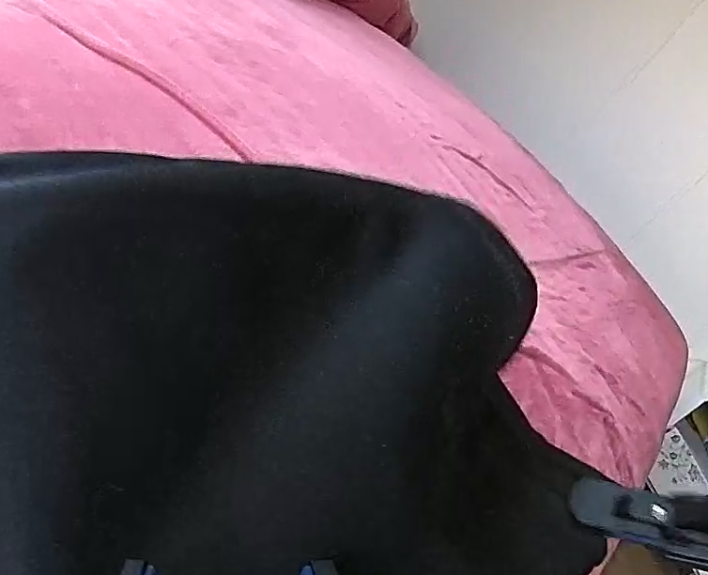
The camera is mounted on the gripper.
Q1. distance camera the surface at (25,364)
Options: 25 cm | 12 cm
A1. 12 cm

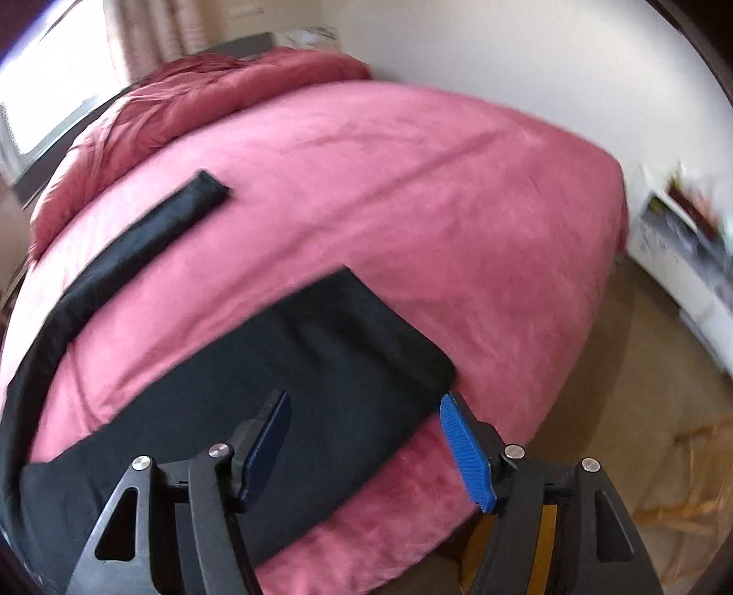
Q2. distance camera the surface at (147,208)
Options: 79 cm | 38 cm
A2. 38 cm

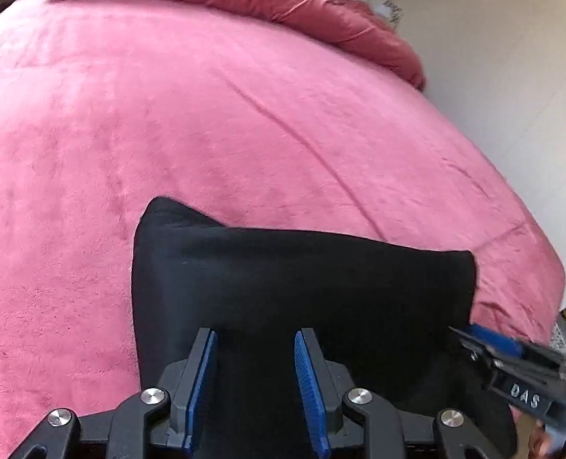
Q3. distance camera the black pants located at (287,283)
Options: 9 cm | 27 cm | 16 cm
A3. 16 cm

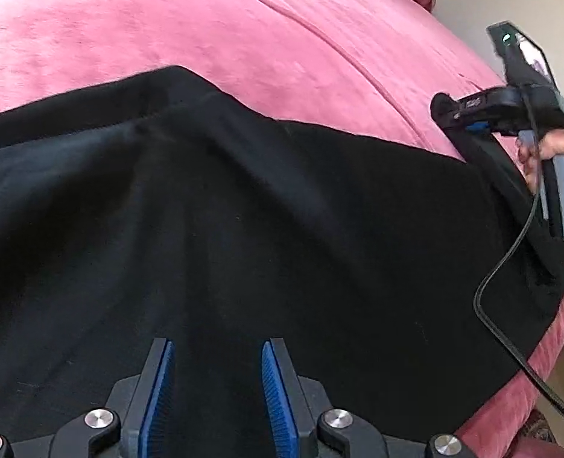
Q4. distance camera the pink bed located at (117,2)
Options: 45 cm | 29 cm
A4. 29 cm

